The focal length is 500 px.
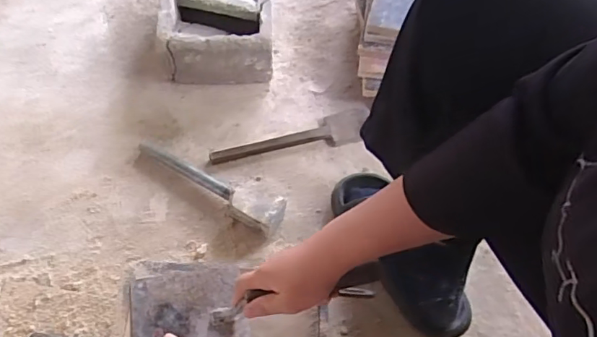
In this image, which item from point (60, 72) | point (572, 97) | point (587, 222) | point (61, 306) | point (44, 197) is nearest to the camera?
point (587, 222)

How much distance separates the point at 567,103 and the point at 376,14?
522mm

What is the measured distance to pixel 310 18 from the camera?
0.984 m

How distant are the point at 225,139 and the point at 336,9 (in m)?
0.367

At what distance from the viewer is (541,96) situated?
380 mm

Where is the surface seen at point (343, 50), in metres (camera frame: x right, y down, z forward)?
(0.078, -0.215, 0.947)

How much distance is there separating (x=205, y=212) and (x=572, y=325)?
1.830ft

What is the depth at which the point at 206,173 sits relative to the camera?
786 millimetres

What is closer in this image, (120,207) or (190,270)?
(190,270)

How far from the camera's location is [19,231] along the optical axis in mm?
717

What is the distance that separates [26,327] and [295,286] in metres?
0.428

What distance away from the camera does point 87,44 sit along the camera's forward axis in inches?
35.17

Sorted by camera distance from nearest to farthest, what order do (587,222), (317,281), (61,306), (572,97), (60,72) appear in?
(587,222), (572,97), (317,281), (61,306), (60,72)

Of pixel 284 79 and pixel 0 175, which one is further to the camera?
pixel 284 79

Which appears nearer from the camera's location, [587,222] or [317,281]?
[587,222]

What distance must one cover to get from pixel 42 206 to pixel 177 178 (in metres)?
0.221

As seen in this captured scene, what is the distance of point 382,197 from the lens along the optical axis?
0.463 meters

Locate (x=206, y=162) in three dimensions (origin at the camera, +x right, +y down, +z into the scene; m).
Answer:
(-0.154, -0.010, 0.816)

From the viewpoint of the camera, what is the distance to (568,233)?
0.296m

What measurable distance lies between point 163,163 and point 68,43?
330 millimetres

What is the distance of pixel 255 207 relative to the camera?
28.57 inches

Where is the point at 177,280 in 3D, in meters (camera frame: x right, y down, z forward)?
(-0.145, 0.134, 0.574)

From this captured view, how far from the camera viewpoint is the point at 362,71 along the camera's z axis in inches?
33.32
